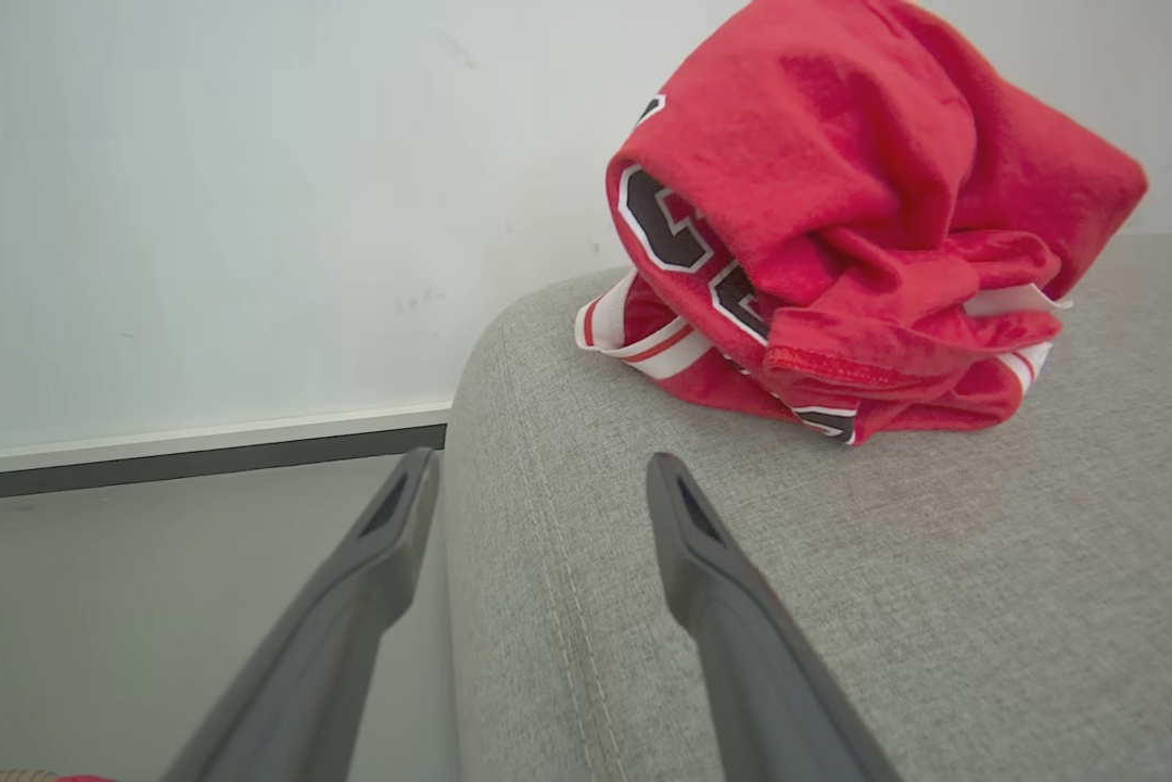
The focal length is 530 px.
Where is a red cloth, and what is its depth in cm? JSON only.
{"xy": [861, 199], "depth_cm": 15.4}
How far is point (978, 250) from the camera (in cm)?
16.2
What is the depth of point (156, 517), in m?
0.587
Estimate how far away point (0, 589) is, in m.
0.509
